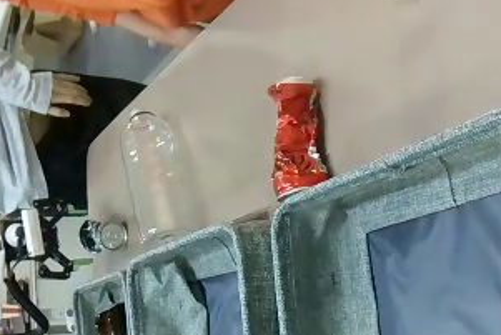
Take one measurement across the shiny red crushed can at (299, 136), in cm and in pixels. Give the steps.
Real size ≈ 4.6 cm
Opposite edges: (276, 140), (321, 133)
Apparent size = √((321 − 276)² + (140 − 133)²) = 46 px
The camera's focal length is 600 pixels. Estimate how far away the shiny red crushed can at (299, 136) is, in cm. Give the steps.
Distance = focal length × real size / apparent size = 600 × 4.6 / 46 = 60.0 cm
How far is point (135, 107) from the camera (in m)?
1.06
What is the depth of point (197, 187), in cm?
84.5
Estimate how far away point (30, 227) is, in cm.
93.7
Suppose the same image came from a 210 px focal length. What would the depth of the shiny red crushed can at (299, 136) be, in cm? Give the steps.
Distance = focal length × real size / apparent size = 210 × 4.6 / 46 = 21.0 cm
